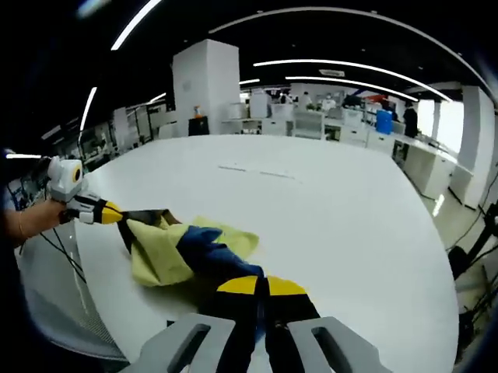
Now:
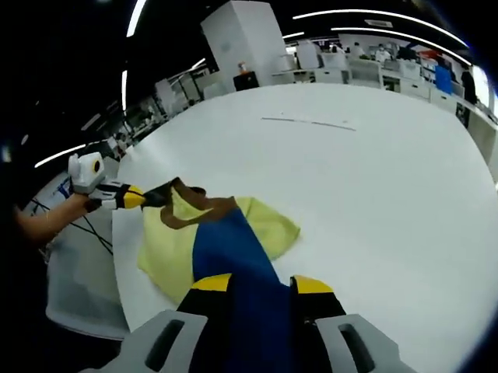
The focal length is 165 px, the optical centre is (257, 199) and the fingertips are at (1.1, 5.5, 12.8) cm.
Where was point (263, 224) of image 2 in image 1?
[232, 239]
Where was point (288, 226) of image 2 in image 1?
[251, 238]
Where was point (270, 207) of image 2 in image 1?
[235, 228]
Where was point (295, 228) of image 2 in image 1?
[256, 239]
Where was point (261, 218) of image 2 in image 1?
[230, 235]
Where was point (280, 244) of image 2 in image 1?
[246, 250]
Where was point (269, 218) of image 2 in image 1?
[236, 235]
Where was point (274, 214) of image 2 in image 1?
[239, 231]
